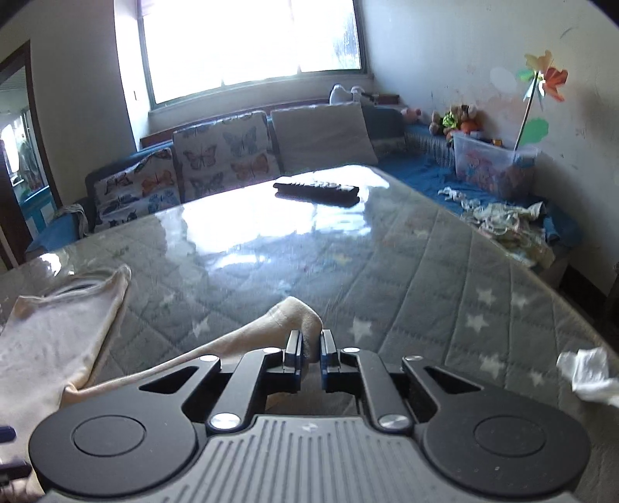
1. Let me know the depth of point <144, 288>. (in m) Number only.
0.318
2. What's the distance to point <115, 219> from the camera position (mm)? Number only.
1398
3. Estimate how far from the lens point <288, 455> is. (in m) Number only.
0.047
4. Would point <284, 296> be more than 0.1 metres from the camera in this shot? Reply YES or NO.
YES
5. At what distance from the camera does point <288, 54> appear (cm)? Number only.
214.8
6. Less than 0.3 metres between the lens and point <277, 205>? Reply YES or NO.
NO
